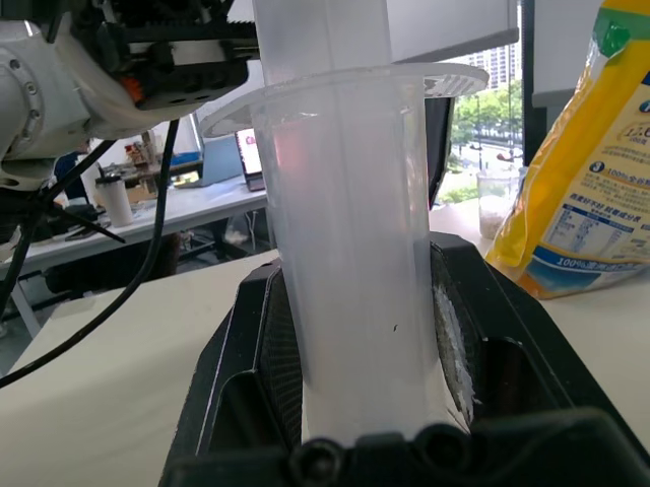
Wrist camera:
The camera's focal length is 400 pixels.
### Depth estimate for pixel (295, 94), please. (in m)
0.069m

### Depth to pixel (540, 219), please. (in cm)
32.4cm

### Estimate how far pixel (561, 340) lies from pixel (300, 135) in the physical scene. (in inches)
2.2in

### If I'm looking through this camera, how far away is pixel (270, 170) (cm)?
7.9cm

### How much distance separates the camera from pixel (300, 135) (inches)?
2.9in

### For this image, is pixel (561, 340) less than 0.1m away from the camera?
yes

